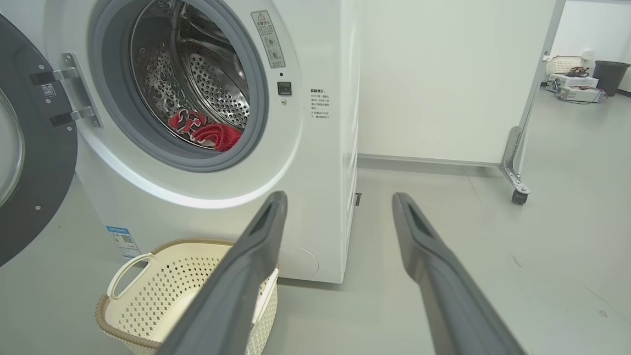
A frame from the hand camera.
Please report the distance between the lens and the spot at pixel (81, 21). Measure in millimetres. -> 420
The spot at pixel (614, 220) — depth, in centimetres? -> 77.8
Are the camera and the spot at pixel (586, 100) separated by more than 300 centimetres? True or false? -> false
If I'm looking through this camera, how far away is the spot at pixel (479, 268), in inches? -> 25.9
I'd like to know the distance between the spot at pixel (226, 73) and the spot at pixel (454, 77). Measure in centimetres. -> 70.3
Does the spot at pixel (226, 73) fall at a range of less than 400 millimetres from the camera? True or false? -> false
